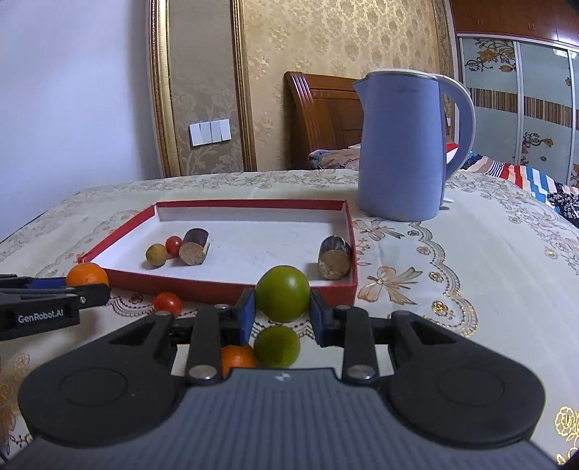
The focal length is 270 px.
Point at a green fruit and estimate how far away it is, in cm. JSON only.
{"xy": [282, 291], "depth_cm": 13.2}
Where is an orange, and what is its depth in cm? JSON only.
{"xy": [85, 273], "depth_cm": 18.8}
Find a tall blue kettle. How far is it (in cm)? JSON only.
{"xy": [405, 170], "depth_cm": 36.8}
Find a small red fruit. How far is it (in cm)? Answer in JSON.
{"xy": [173, 242], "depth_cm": 32.9}
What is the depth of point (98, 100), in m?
0.790
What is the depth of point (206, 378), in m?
0.054
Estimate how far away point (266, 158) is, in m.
1.272
